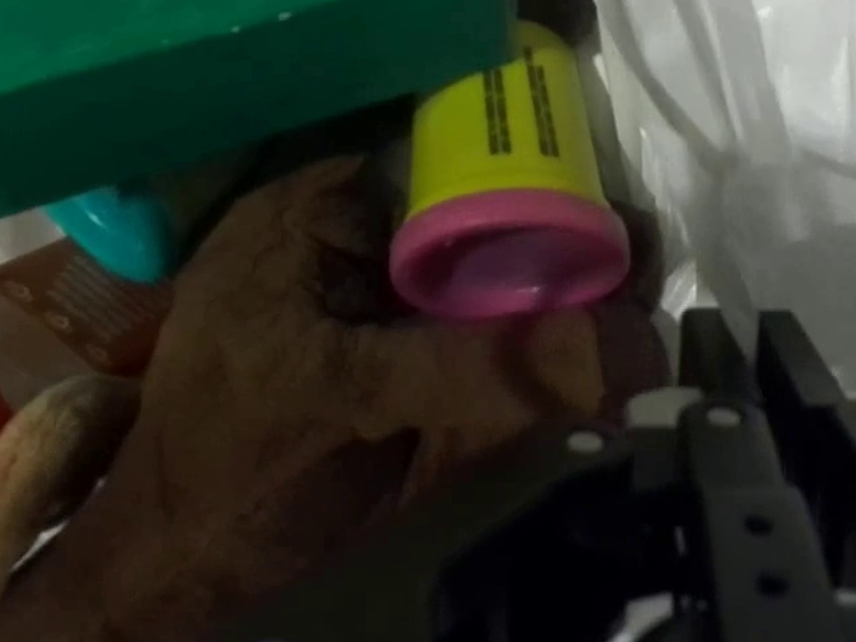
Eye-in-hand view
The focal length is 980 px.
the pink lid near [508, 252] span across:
5 cm.
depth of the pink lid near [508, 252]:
20 cm.
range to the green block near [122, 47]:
17 cm.
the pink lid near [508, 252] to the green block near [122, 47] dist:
8 cm.
